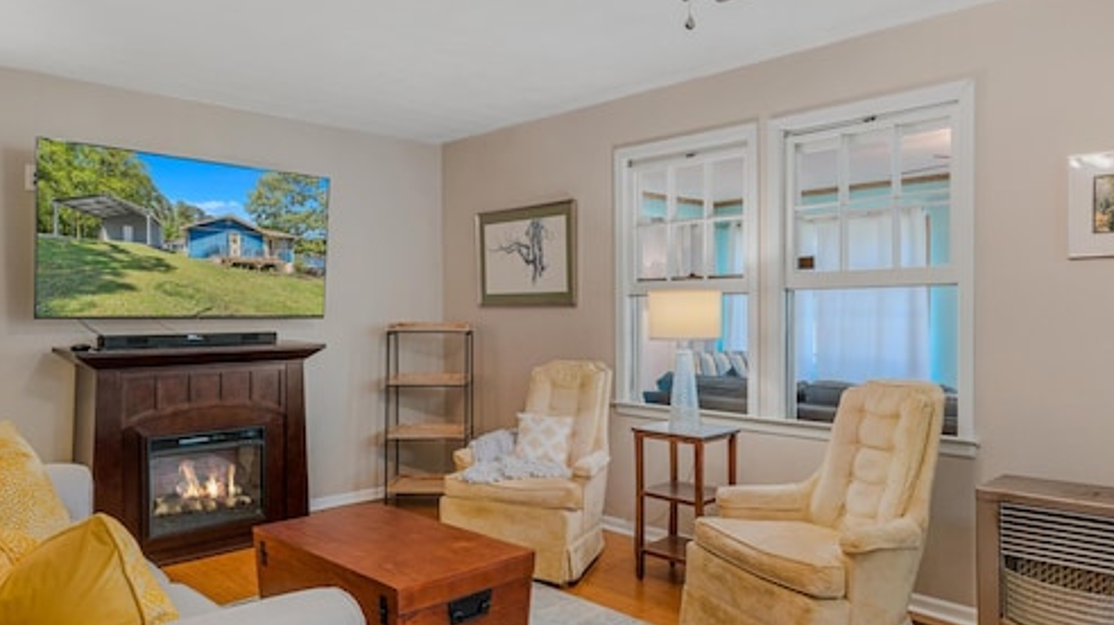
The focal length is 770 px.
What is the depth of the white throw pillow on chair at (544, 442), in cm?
405.5
